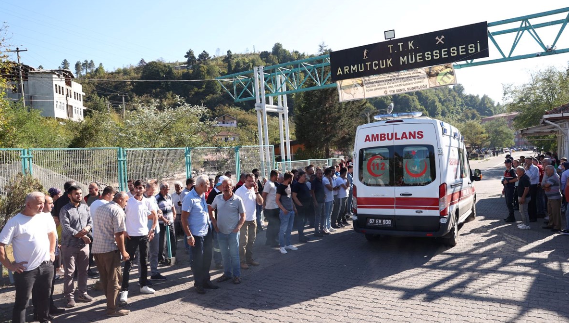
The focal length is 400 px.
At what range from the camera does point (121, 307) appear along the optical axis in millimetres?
5610

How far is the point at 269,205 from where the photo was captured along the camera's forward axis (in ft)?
29.9

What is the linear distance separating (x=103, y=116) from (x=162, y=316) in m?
29.2

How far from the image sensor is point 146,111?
26.3 m

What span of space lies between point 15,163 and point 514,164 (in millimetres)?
13808

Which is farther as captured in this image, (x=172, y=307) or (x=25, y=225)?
(x=172, y=307)

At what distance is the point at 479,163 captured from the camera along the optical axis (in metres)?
53.7

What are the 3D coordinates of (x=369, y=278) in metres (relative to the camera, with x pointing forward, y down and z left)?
(6.63, 1.94, -1.41)

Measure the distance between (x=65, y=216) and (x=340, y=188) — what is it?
7.44 meters

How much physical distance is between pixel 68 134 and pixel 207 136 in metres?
14.1

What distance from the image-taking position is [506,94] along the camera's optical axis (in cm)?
4038

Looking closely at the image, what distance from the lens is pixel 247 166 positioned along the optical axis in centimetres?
1354

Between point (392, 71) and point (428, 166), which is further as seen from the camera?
point (392, 71)

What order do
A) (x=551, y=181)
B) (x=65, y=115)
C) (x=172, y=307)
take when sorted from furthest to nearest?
(x=65, y=115), (x=551, y=181), (x=172, y=307)

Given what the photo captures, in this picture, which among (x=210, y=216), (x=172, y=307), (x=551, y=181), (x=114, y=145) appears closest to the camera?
(x=172, y=307)

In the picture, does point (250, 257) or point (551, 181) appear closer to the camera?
point (250, 257)

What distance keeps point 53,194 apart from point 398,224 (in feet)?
20.7

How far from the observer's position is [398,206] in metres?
8.05

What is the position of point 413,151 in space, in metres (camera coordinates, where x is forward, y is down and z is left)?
(8.07, -0.19, -2.61)

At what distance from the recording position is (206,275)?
6305 millimetres

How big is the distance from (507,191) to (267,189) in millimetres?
7061

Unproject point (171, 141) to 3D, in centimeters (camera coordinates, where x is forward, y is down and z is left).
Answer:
(2441, -120, 690)

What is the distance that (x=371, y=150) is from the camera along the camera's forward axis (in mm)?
8548
